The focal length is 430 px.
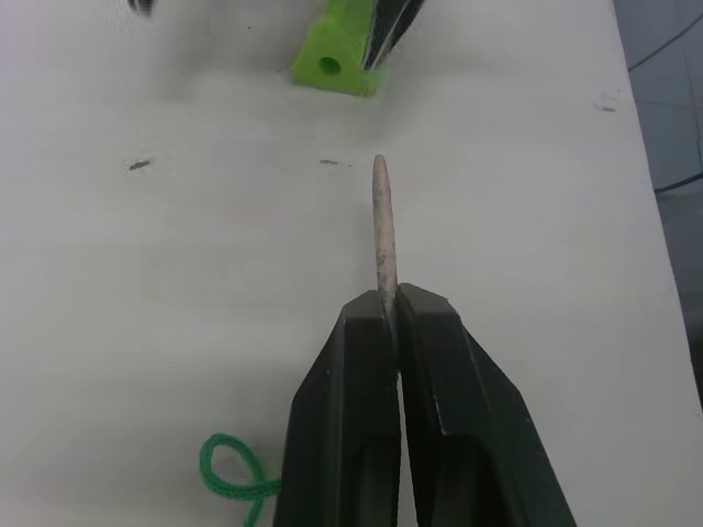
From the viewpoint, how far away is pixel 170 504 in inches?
3.81

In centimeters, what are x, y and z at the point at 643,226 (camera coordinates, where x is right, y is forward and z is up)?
(8.6, 12.5, 1.0)

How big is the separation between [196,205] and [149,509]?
8.0cm

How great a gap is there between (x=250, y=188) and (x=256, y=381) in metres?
0.06

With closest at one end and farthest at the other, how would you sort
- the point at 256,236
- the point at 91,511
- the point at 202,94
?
the point at 91,511
the point at 256,236
the point at 202,94

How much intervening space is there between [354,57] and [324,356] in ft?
0.33

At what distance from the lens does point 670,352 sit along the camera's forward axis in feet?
0.36

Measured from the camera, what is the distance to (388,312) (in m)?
0.09

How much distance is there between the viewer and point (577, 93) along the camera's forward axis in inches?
5.78

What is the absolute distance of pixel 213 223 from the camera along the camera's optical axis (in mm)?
126

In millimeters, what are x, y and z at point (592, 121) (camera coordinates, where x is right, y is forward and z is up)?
(81, 142, 47)

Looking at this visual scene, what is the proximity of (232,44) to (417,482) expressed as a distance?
0.15 metres

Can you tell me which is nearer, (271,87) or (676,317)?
(676,317)

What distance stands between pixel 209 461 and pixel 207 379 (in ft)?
0.06

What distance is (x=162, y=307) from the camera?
116 mm

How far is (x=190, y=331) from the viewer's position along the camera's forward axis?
0.370ft

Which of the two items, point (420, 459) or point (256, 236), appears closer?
point (420, 459)

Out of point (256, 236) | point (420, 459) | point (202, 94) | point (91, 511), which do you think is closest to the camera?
point (420, 459)

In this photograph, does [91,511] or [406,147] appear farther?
[406,147]

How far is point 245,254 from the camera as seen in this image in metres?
0.12

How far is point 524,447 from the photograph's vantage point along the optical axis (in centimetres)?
6.0

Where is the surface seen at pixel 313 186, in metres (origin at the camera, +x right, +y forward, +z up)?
(-0.011, 0.131, 0.023)
